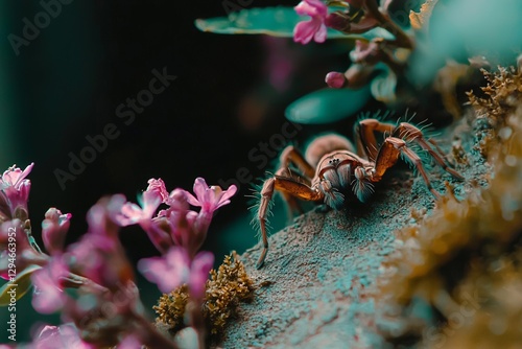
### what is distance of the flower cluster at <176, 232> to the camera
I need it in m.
0.182 m.

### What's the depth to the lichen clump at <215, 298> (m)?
0.200 m.

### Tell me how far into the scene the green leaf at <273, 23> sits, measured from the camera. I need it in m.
0.242 m.

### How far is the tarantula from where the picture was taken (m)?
0.218 m.

